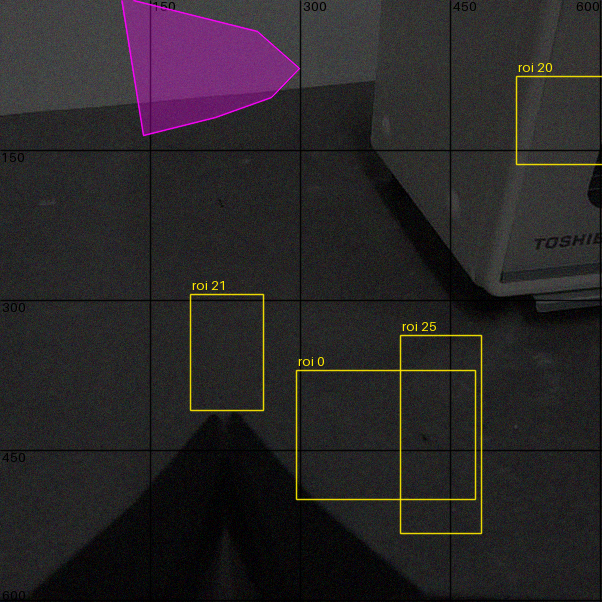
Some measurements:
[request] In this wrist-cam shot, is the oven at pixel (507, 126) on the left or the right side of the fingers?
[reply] For the oven at pixel (507, 126), it's right.
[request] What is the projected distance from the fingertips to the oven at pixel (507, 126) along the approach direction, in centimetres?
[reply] About 16.9 cm along the axis.
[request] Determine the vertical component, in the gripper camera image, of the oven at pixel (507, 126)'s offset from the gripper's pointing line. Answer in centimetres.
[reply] Go 4.3 cm up.
